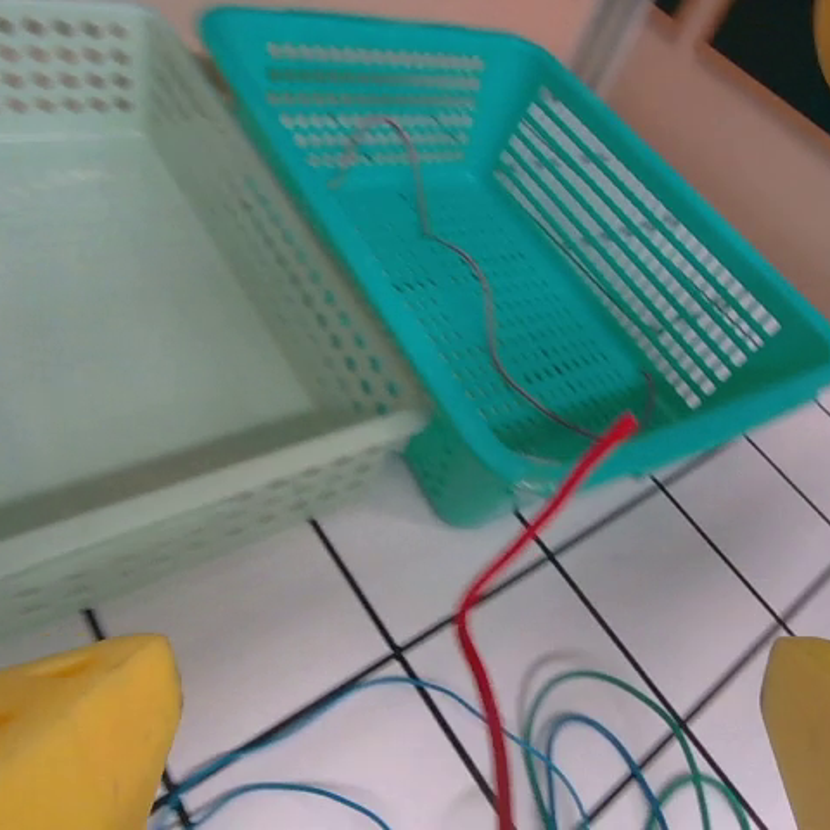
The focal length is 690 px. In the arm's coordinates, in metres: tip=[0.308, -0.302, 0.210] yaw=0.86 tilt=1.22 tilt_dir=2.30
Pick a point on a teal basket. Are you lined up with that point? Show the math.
Teal basket: pixel (742, 372)
Going straight down, the gripper lands: below the picture
Error right in the picture: about 0.226 m
Error up in the picture: about 0.266 m
Picture right, in the arm's axes = (cos(yaw), sin(yaw)) = (cos(0.86), sin(0.86)) = (0.652, 0.758)
Picture up, in the arm's axes = (-sin(yaw), cos(yaw)) = (-0.758, 0.652)
Move = error right * picture right + error up * picture up = 0.226 * (0.652, 0.758) + 0.266 * (-0.758, 0.652) = (-0.054, 0.345) m
New position = tip + move = (0.308, -0.302) + (-0.054, 0.345) = (0.254, 0.043) m
Distance to move = sqrt((-0.054)^2 + 0.345^2) = 0.349 m
Lined up (within 0.02 m)? 0.349 >= 0.02, so no
